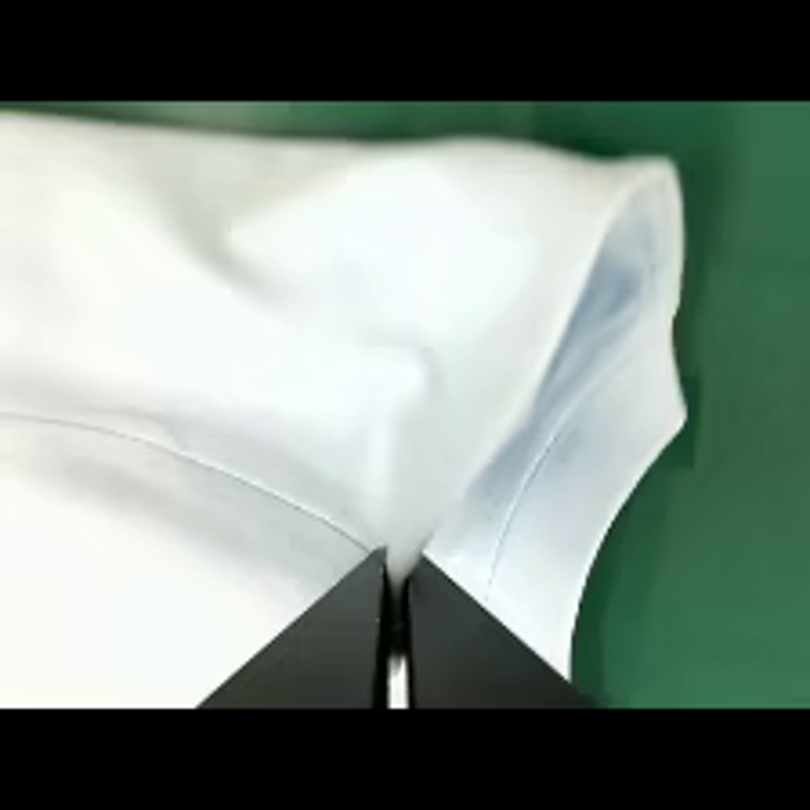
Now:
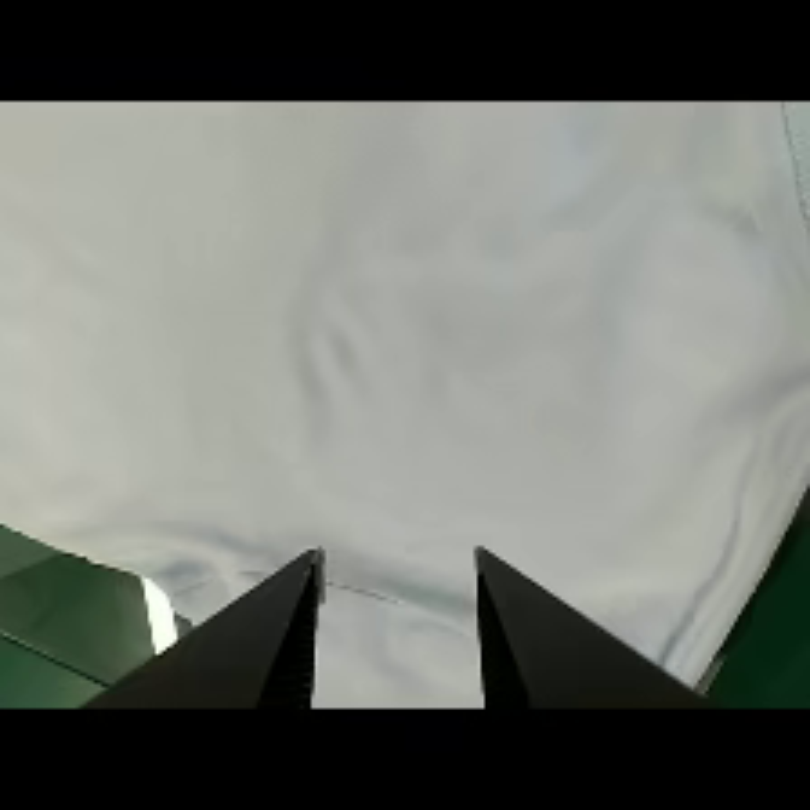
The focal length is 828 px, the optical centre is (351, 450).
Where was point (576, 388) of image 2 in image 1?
out of view
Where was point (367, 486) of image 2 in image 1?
out of view
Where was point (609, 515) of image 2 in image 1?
out of view
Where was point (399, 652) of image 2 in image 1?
out of view
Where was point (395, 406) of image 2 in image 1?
out of view
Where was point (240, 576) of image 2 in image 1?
out of view
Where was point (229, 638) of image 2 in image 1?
on the gripper
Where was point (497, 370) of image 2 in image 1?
out of view
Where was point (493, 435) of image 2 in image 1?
out of view
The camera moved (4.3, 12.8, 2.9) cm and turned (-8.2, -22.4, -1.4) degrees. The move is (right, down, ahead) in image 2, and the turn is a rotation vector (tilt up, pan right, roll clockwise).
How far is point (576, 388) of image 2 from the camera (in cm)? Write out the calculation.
Match in image 1: out of view, so can't triangulate
Depth by eye ~ 25.9 cm
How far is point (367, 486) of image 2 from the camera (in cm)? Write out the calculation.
Match in image 1: out of view, so can't triangulate
Depth by eye ~ 32.3 cm
